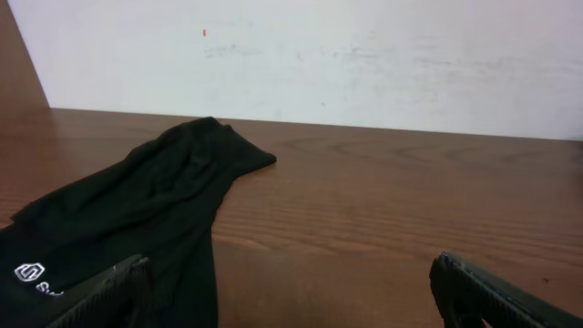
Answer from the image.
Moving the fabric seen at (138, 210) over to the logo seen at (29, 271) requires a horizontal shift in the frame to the left.
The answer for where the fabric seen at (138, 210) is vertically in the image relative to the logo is up.
